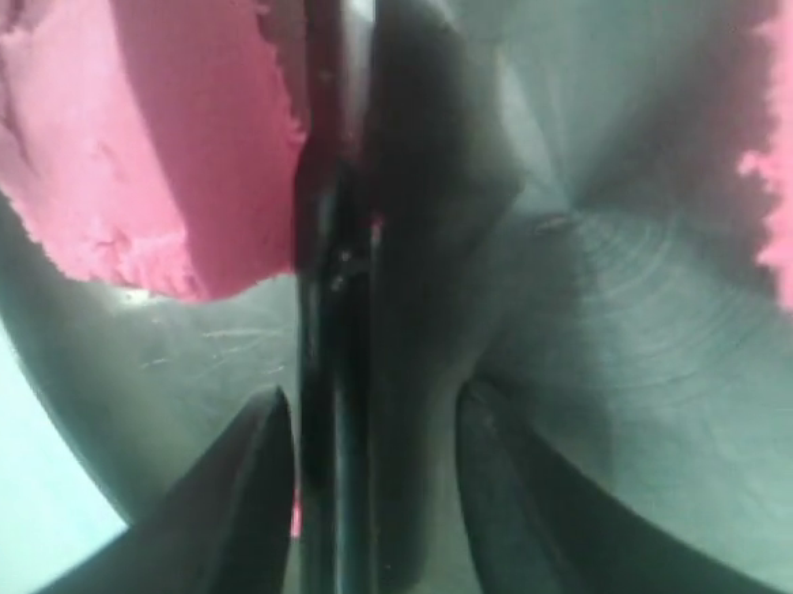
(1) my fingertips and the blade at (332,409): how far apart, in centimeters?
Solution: roughly 1.7cm
